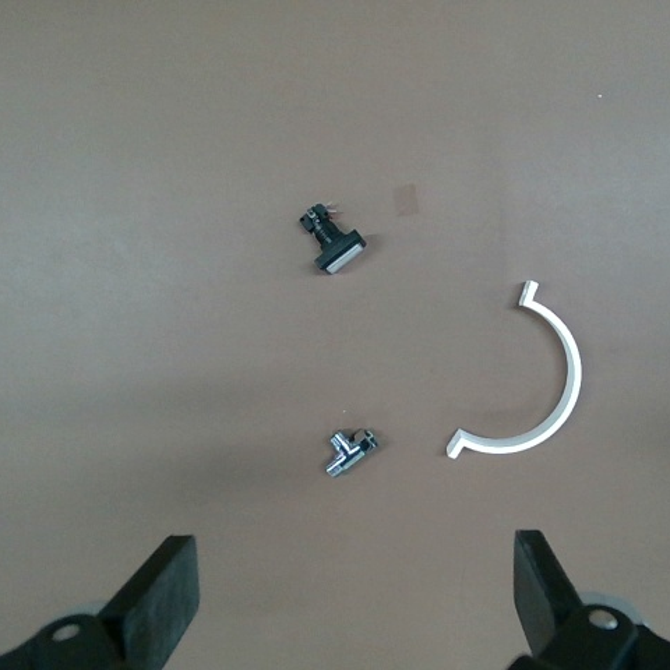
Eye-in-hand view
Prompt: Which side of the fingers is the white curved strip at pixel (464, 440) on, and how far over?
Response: 8.2 centimeters right.

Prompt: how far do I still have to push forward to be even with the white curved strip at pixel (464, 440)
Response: 38.0 centimeters.

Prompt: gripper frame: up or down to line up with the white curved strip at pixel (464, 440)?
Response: Down.

